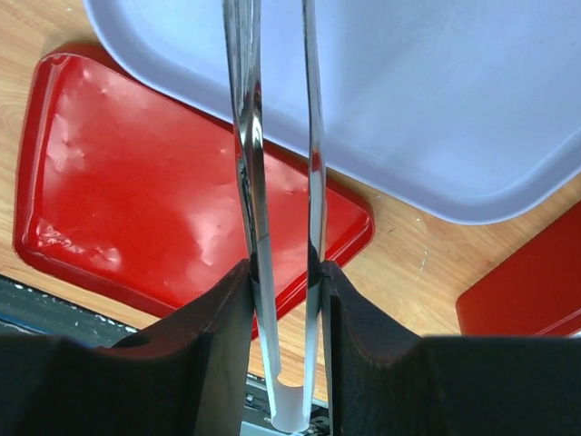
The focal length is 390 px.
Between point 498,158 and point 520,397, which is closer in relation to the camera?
point 520,397

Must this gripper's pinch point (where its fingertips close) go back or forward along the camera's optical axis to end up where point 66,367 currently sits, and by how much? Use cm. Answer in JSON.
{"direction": "back", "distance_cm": 11.3}

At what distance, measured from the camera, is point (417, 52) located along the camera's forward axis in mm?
157

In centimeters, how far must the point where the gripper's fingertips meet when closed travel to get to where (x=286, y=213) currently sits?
8.4

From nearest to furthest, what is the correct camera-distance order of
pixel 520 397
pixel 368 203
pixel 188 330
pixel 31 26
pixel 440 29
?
pixel 520 397
pixel 188 330
pixel 440 29
pixel 31 26
pixel 368 203

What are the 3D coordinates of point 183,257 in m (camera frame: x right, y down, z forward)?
(-0.073, 0.027, 0.273)

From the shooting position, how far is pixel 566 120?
0.169 m

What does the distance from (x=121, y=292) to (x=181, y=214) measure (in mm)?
108

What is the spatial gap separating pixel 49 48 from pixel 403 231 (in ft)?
0.671

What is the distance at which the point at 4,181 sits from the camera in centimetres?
24.4

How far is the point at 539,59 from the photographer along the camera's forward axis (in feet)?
0.501

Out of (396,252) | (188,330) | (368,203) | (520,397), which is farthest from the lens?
(396,252)

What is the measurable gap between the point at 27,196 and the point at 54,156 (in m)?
0.043

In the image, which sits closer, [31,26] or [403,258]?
[31,26]

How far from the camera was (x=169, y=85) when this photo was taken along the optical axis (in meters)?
0.172

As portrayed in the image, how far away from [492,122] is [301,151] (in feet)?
0.290

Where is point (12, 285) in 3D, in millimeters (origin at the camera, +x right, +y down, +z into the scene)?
(-231, 56, 330)

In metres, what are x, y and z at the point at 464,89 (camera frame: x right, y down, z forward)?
(0.075, -0.056, 0.165)

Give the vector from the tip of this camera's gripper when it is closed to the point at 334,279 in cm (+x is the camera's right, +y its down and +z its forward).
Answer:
(1.4, -0.1, -3.3)

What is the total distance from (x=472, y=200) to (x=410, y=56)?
0.286 ft

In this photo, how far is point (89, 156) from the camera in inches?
8.54

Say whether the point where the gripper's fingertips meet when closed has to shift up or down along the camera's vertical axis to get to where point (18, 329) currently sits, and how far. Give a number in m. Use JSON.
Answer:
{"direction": "down", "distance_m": 0.085}

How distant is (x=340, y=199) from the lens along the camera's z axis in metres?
0.218

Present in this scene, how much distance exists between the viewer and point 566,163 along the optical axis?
17.7 cm

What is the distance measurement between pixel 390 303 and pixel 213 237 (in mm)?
138

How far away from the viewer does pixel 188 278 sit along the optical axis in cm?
28.9
